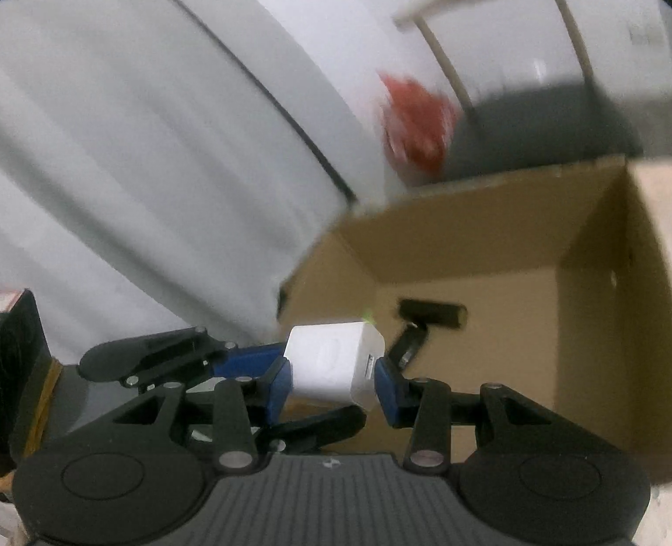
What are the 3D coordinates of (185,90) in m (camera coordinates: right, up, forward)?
(-0.541, 0.668, 0.963)

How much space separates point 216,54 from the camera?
3.320ft

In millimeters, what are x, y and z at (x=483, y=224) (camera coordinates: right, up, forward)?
(131, 44, 269)

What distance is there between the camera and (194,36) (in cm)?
93.4

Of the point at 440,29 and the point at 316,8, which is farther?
the point at 440,29

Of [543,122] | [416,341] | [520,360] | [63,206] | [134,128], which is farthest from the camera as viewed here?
[134,128]

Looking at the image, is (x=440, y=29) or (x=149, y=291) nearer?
(x=149, y=291)

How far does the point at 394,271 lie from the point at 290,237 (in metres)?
1.012

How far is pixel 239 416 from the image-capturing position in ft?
0.237

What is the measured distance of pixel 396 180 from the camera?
4.245 ft

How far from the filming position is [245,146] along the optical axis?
3.800 feet

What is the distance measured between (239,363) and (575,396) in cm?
24.7

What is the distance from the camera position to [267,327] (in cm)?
119.3

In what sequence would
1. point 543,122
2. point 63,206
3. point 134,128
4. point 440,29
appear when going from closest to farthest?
point 543,122 < point 63,206 < point 134,128 < point 440,29

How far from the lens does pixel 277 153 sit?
125.3 cm

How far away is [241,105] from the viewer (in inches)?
44.22

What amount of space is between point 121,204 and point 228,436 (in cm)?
97.9

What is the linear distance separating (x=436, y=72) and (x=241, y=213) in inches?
44.42

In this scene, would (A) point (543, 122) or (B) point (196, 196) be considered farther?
(B) point (196, 196)

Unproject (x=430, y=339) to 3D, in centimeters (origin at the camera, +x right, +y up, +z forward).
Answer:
(9.7, -6.8, 32.2)

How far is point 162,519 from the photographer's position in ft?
0.111

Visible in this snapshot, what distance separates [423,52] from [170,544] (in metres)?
1.680

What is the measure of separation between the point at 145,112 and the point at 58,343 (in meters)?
0.802
